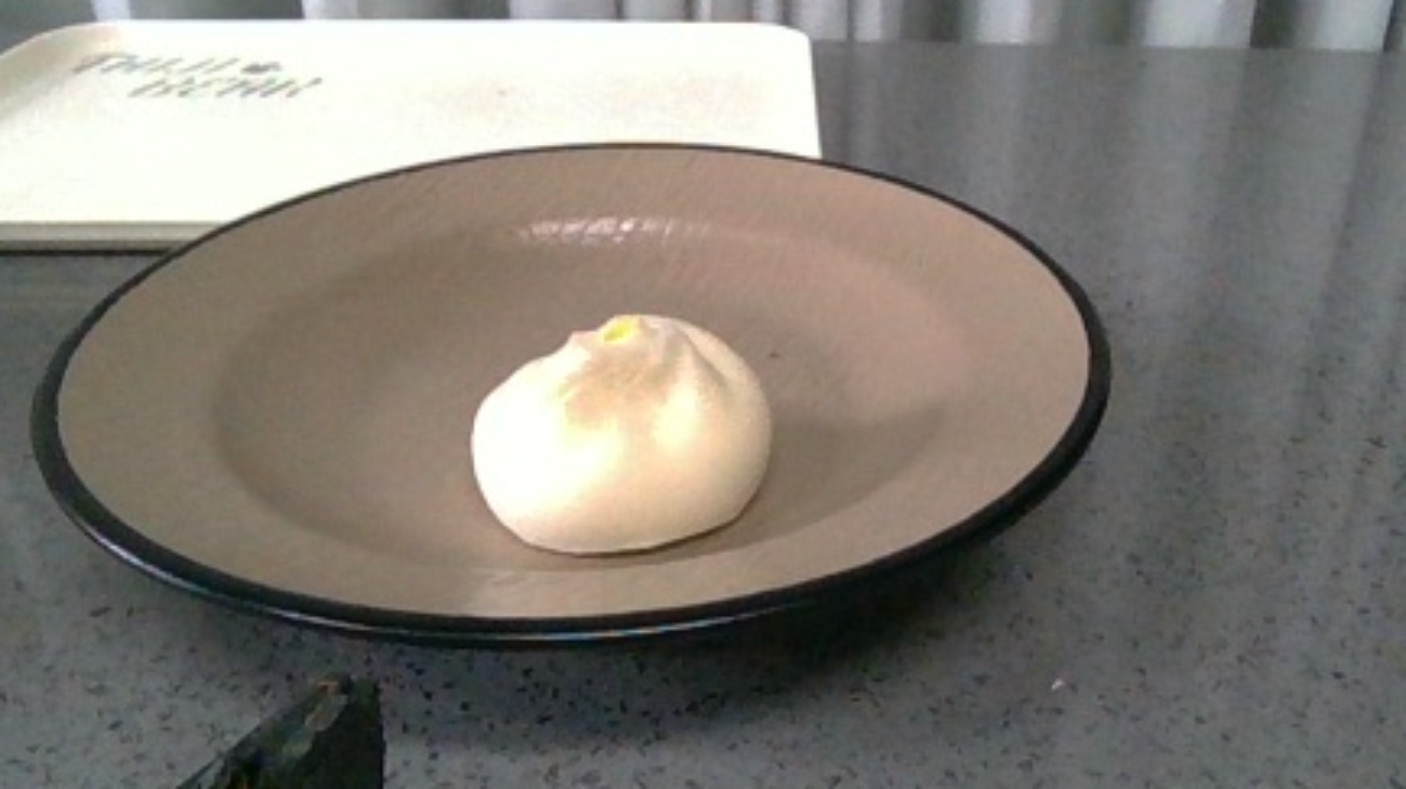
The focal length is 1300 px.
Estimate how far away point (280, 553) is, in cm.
22.6
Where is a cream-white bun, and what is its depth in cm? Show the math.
Location: (625, 439)
Edge pixels: (478, 484), (762, 390)
Apparent size = sqrt((762 - 478)^2 + (484 - 390)^2) = 299 px
True size: about 5.9 cm
Distance = focal length * true size / apparent size = 1300 * 5.9 / 299 = 25.7 cm
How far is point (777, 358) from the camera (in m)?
0.324
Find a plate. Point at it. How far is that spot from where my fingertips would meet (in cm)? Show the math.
Where the fingertips would meet: at (875, 715), depth: about 10.0 cm
Plate: at (258, 410), depth: about 28.8 cm
Ahead = object depth - fingertip depth = 28.8 - 10.0 = 18.8 cm
Right of the fingertips: about -12.3 cm
Down from the fingertips: about -2.6 cm
Distance = sqrt(ahead^2 + right^2 + down^2) = sqrt(18.8^2 + (-12.3)^2 + (-2.6)^2) = 22.6 cm
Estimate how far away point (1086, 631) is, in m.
0.270
